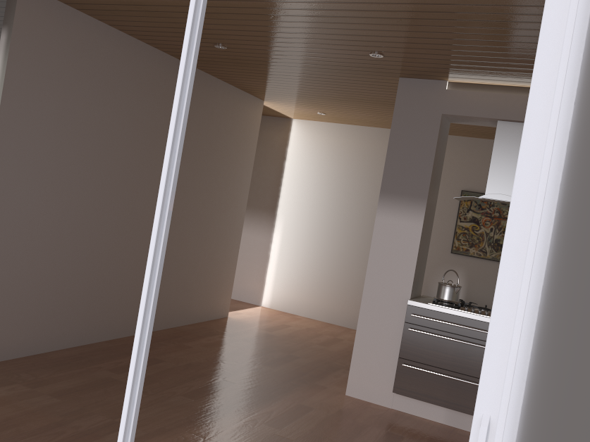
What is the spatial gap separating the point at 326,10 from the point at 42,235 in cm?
274

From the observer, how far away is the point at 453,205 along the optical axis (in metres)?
7.88

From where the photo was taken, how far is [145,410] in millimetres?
4140

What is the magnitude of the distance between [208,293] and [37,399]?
3272mm

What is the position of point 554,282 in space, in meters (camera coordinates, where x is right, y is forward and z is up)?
(0.61, 1.49, -0.15)

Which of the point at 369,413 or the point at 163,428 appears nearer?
the point at 163,428

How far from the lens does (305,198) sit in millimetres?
8688

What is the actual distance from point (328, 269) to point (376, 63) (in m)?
4.10

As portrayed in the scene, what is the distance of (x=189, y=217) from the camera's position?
6.58 metres

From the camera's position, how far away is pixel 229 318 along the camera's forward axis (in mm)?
7643

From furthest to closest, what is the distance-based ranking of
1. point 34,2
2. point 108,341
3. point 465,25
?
point 108,341, point 34,2, point 465,25

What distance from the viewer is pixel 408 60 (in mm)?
4628

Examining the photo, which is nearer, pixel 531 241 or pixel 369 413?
pixel 531 241

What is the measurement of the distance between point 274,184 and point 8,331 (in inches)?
190

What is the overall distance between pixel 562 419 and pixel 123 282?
482 cm

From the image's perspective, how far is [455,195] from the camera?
7881mm

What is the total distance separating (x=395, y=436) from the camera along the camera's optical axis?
14.7 ft

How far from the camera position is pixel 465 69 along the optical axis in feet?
15.1

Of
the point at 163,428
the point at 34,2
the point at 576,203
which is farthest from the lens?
the point at 34,2

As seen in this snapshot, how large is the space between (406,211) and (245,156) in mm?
2852

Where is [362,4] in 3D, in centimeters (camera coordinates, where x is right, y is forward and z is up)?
(39, 355, 124)

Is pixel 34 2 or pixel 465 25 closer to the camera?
pixel 465 25

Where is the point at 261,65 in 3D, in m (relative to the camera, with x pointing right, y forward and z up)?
(-0.31, 5.61, 1.41)
